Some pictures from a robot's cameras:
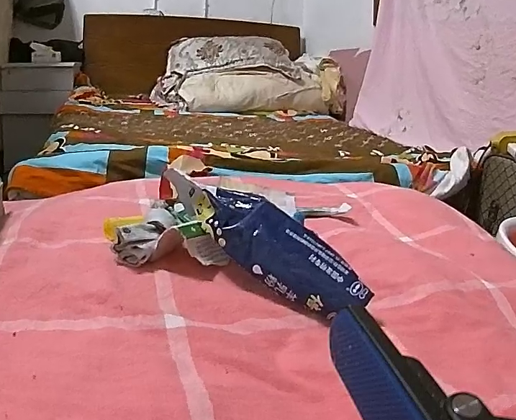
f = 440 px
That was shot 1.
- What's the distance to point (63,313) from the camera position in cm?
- 20.8 cm
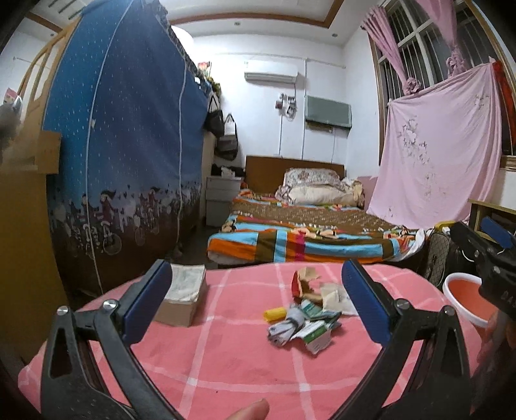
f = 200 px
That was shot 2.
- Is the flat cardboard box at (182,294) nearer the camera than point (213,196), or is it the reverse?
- the flat cardboard box at (182,294)
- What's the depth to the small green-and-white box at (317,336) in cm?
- 17.2 cm
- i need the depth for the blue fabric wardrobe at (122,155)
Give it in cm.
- 67.7 cm
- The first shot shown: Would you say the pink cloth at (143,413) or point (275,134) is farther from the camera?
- point (275,134)
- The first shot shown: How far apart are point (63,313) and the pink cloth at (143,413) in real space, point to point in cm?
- 8.4 cm
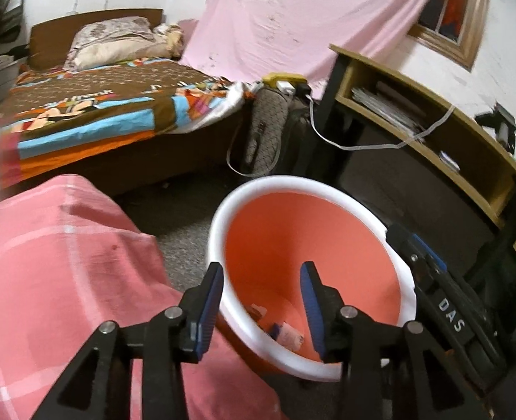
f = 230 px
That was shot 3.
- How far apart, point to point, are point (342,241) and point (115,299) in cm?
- 33.0 cm
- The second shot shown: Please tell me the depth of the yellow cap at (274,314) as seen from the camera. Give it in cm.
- 22.6 cm
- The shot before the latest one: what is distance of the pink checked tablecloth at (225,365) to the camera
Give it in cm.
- 15.2 cm
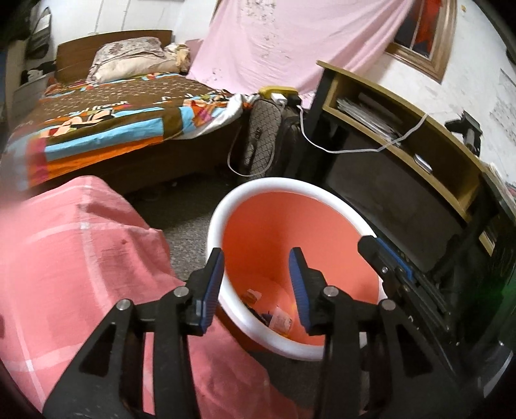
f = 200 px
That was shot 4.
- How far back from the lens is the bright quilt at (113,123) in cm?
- 45.2 cm
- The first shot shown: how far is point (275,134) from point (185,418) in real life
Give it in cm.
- 159.5 cm
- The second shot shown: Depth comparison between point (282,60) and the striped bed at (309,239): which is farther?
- point (282,60)
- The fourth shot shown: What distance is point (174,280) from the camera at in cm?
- 17.0 cm
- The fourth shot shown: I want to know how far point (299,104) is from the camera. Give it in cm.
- 68.6 cm
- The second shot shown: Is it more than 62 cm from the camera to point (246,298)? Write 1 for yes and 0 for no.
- 0
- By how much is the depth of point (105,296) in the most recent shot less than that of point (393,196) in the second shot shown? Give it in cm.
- 143.5 cm
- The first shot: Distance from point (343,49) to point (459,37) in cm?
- 100.8 cm
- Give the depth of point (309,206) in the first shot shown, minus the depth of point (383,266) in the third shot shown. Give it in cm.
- 11.5 cm
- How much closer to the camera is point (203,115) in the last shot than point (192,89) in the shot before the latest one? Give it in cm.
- 17.2 cm
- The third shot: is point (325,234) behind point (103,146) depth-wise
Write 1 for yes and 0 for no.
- 0
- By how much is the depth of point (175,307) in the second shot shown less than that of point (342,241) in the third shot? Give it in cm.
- 14.2 cm
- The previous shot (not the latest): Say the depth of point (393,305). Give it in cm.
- 24.6 cm
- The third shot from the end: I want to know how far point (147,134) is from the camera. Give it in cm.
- 83.9 cm
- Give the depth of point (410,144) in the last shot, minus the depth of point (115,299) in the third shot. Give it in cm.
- 35.2 cm
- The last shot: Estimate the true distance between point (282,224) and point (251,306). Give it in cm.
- 21.9 cm
